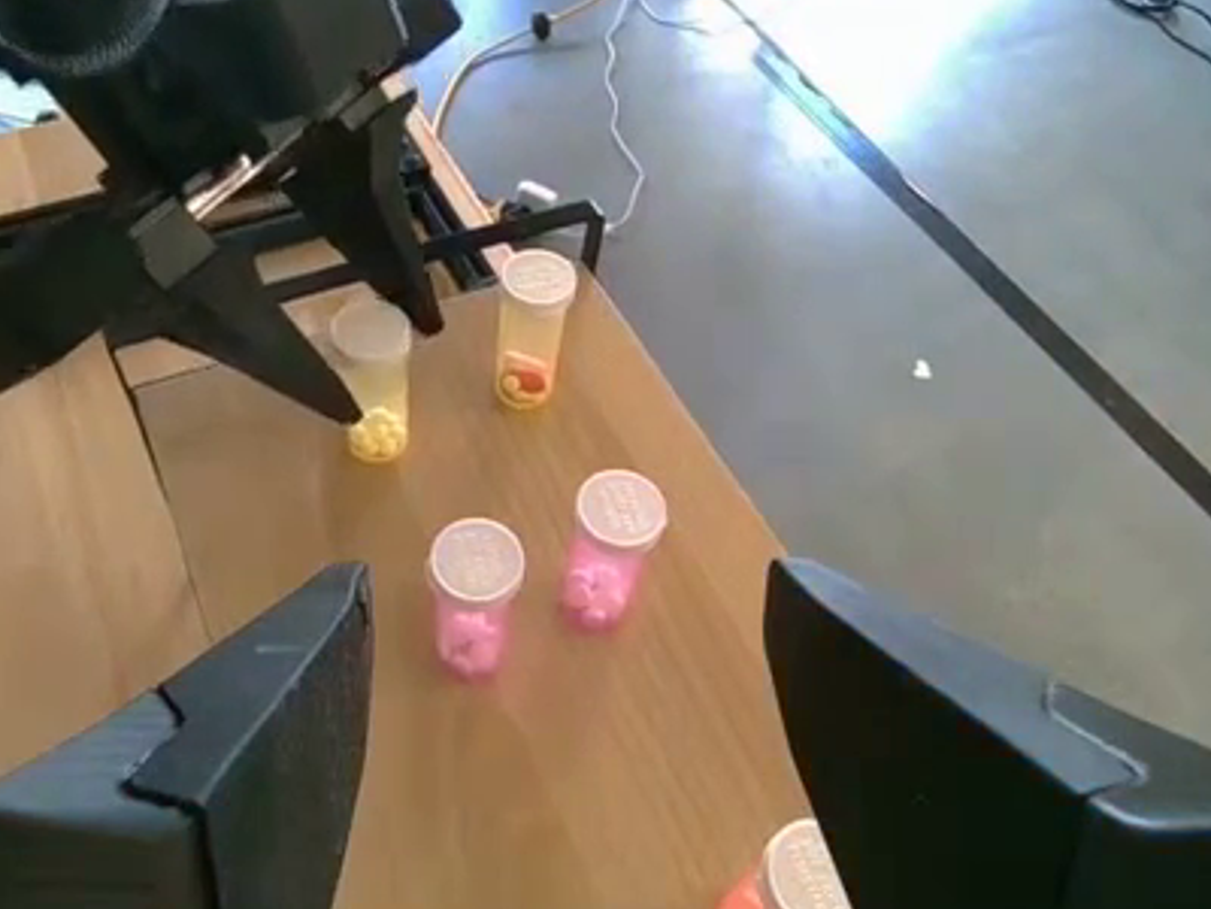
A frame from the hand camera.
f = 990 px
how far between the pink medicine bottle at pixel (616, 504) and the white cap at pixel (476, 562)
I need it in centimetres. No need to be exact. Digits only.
4
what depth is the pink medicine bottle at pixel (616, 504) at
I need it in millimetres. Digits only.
286
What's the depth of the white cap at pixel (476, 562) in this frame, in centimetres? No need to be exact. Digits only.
27
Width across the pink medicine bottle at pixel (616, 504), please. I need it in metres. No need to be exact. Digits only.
0.02
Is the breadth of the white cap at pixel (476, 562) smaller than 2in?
yep
